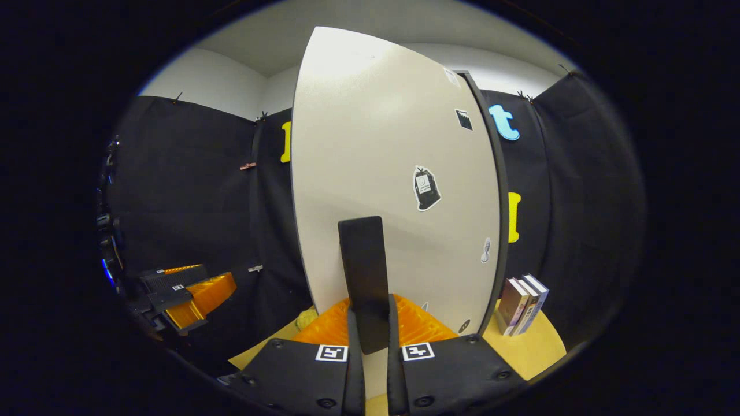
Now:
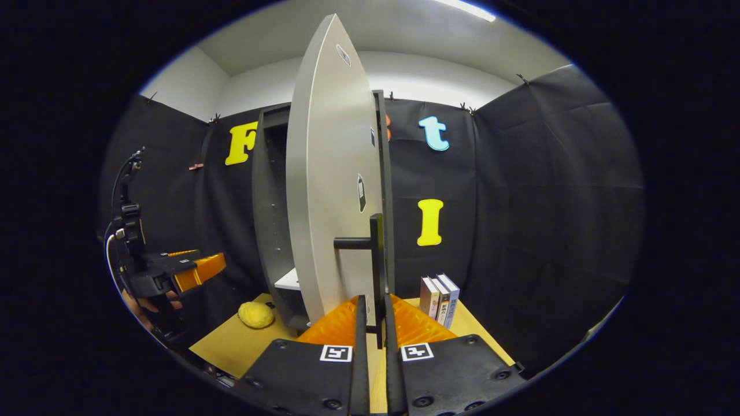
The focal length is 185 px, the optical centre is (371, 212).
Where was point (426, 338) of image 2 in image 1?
on the gripper
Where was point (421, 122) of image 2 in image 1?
[490, 110]
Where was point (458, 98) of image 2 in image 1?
[515, 87]
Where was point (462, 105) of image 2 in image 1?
[520, 93]
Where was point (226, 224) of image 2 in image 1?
[286, 224]
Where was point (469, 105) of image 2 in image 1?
[526, 93]
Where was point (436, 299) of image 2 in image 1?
[524, 301]
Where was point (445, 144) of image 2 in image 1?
[515, 133]
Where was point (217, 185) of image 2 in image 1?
[273, 184]
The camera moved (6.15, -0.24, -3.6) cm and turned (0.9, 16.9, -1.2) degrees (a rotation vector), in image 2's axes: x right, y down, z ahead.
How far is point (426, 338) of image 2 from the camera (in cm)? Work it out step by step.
Match in image 1: it moves with the camera, so can't triangulate
Depth by eye ~ 6.3 cm
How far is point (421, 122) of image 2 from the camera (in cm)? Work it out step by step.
Match in image 1: (490, 110)
Lens distortion: too large to triangulate
Depth by eye ~ 49.8 cm
